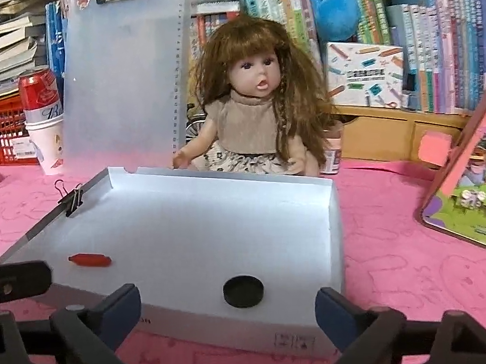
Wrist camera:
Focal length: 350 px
Question: In the picture, would the colourful box @ (364, 74) be moved right or left to get to the round black disc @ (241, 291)?
Answer: left

Question: Quick one: the round black disc narrower than 6 cm?
Answer: yes

Question: Determine whether the round black disc is down or up from the long-haired doll in the image.
Answer: down

Question: Toward which side of the frame must the colourful box @ (364, 74) be moved to get to the long-haired doll? Say left or right.
Answer: left

Question: For the colourful box @ (364, 74) to reach the round black disc, which vertical direction in the image does it need to move?
Answer: down

